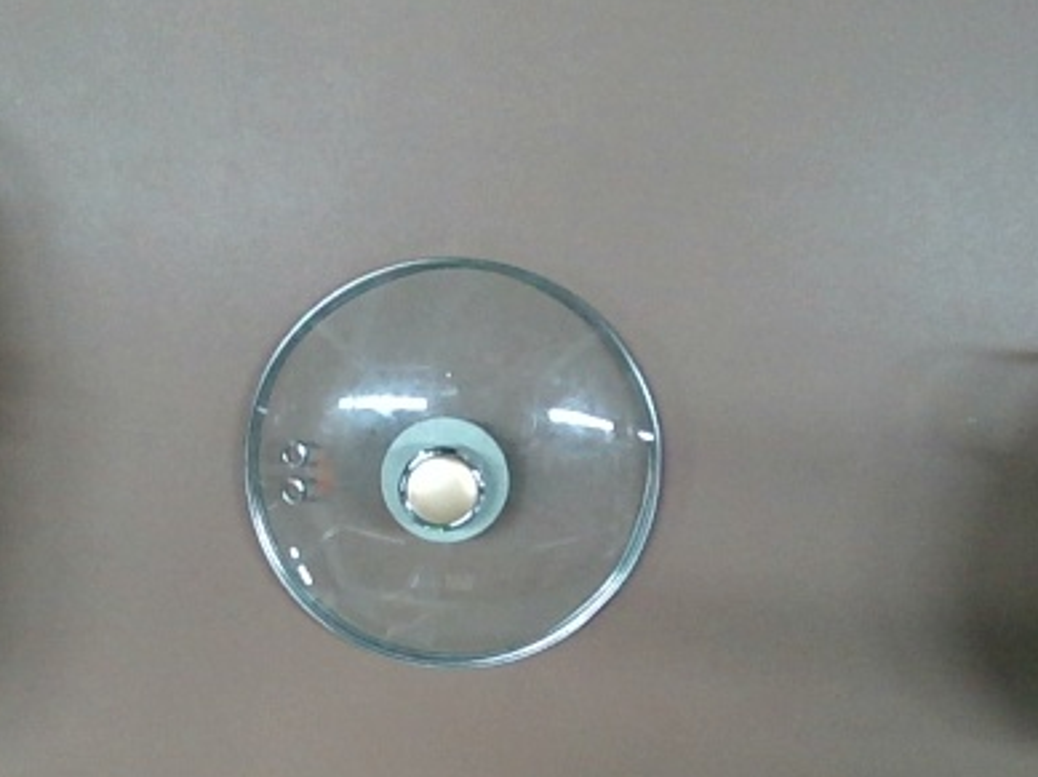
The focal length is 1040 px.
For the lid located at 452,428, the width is 9.5 in.
